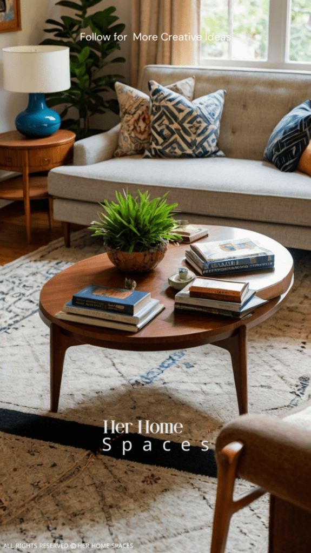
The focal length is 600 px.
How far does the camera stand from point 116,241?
1948mm

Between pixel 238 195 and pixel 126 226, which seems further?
pixel 238 195

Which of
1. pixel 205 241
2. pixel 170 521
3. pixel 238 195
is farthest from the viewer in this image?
pixel 238 195

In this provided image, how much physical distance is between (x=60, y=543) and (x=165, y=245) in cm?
97

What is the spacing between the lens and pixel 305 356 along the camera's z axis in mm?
2283

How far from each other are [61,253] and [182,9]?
1892 millimetres

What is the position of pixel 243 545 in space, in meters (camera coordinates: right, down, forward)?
(0.21, 0.64, 1.42)

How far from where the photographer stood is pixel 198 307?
1.76 m

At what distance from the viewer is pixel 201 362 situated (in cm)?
227

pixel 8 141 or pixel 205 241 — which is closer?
pixel 205 241

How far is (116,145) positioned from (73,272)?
6.03 feet

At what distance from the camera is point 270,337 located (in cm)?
246

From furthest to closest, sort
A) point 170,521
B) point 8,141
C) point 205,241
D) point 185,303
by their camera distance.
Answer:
point 8,141
point 205,241
point 185,303
point 170,521

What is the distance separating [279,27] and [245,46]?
0.88ft

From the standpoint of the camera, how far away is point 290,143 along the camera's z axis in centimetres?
318

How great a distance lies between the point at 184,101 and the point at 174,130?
0.17 metres

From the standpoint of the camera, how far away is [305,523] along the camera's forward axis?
3.60 feet

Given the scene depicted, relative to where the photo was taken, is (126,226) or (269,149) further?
(269,149)

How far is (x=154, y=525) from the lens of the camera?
4.88ft

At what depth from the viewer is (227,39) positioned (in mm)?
4066

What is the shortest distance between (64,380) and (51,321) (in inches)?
17.1

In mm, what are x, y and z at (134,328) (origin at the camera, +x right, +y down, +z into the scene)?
(-57, 144, 1654)

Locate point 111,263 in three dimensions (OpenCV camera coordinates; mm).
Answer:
(-159, -46, 2166)
